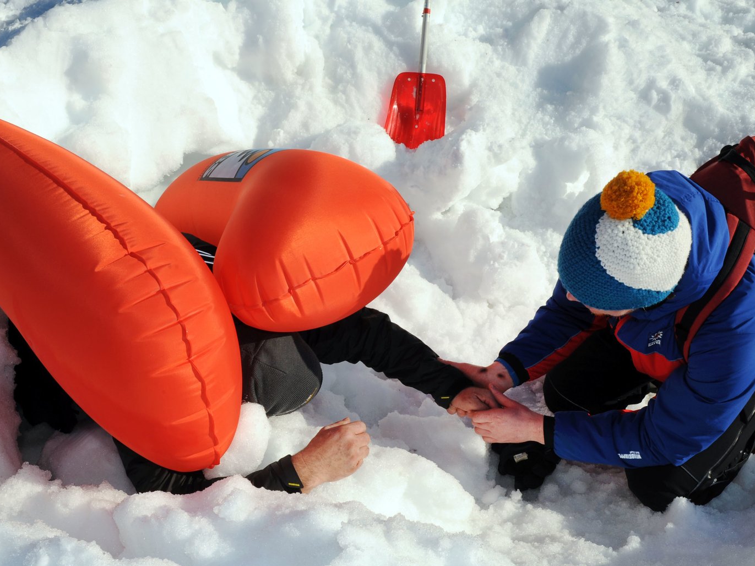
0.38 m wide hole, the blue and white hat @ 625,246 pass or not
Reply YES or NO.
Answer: YES.
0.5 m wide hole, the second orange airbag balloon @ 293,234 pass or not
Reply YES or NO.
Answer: YES.
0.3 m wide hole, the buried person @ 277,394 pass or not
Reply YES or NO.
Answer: NO.
